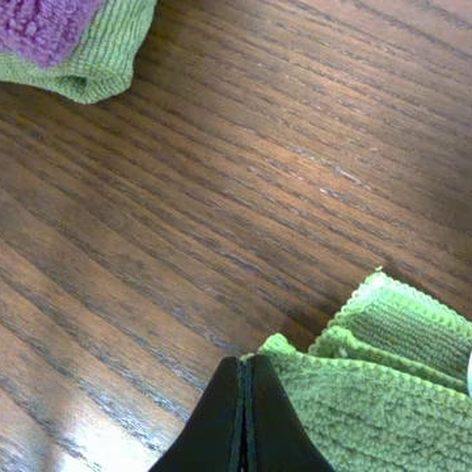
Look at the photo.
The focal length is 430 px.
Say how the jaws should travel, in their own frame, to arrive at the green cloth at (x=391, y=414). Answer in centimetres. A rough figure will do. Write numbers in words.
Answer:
Right four centimetres, then down two centimetres, then forward one centimetre.
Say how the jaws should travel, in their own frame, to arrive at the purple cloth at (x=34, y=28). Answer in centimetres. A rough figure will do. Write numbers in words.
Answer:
Left five centimetres, then up seven centimetres, then forward five centimetres.
